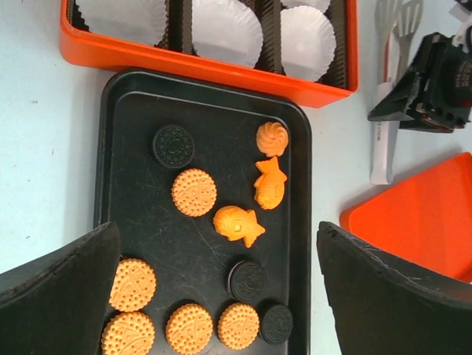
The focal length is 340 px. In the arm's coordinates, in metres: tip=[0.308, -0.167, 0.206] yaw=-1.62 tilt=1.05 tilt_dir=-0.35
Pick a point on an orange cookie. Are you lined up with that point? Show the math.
Orange cookie: pixel (190, 321)
Going straight down, the gripper lands at: (126, 227)
Offset right in the image ~ 0.063 m
Offset up in the image ~ -0.093 m
Image right, in the arm's axes = (cos(yaw), sin(yaw)) = (cos(-1.62), sin(-1.62)) = (-0.049, -0.999)
Image up, in the arm's axes = (-sin(yaw), cos(yaw)) = (0.999, -0.049)
Move = offset right * image right + offset up * image up = 0.063 * (-0.049, -0.999) + (-0.093) * (0.999, -0.049) = (-0.096, -0.058) m
Goal = tip + move = (0.308, -0.167) + (-0.096, -0.058) = (0.212, -0.225) m
Distance to move = sqrt((-0.096)**2 + (-0.058)**2) = 0.112 m
Lined up (within 0.02 m)? 0.112 >= 0.02, so no
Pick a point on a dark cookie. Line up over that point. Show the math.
Dark cookie: pixel (172, 139)
Going straight down, the gripper lands at: (126, 227)
Offset right in the image ~ 0.040 m
Offset up in the image ~ 0.087 m
Image right, in the arm's axes = (cos(yaw), sin(yaw)) = (cos(-1.62), sin(-1.62)) = (-0.049, -0.999)
Image up, in the arm's axes = (-sin(yaw), cos(yaw)) = (0.999, -0.049)
Move = offset right * image right + offset up * image up = 0.040 * (-0.049, -0.999) + 0.087 * (0.999, -0.049) = (0.085, -0.044) m
Goal = tip + move = (0.308, -0.167) + (0.085, -0.044) = (0.393, -0.211) m
Distance to move = sqrt(0.085**2 + (-0.044)**2) = 0.096 m
Lined up before moving (within 0.02 m)? 0.096 >= 0.02, so no
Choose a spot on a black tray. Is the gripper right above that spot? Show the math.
Black tray: pixel (151, 100)
Going straight down, the gripper lands at: (126, 227)
Offset right in the image ~ 0.022 m
Offset up in the image ~ 0.128 m
Image right, in the arm's axes = (cos(yaw), sin(yaw)) = (cos(-1.62), sin(-1.62)) = (-0.049, -0.999)
Image up, in the arm's axes = (-sin(yaw), cos(yaw)) = (0.999, -0.049)
Move = offset right * image right + offset up * image up = 0.022 * (-0.049, -0.999) + 0.128 * (0.999, -0.049) = (0.127, -0.028) m
Goal = tip + move = (0.308, -0.167) + (0.127, -0.028) = (0.435, -0.195) m
Distance to move = sqrt(0.127**2 + (-0.028)**2) = 0.130 m
Lined up (within 0.02 m)? 0.130 >= 0.02, so no
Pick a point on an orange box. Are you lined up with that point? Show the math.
Orange box: pixel (91, 50)
Going straight down, the gripper lands at: (126, 227)
Offset right in the image ~ -0.040 m
Offset up in the image ~ 0.149 m
Image right, in the arm's axes = (cos(yaw), sin(yaw)) = (cos(-1.62), sin(-1.62)) = (-0.049, -0.999)
Image up, in the arm's axes = (-sin(yaw), cos(yaw)) = (0.999, -0.049)
Move = offset right * image right + offset up * image up = -0.040 * (-0.049, -0.999) + 0.149 * (0.999, -0.049) = (0.151, 0.033) m
Goal = tip + move = (0.308, -0.167) + (0.151, 0.033) = (0.459, -0.134) m
Distance to move = sqrt(0.151**2 + 0.033**2) = 0.155 m
Lined up (within 0.02 m)? 0.155 >= 0.02, so no
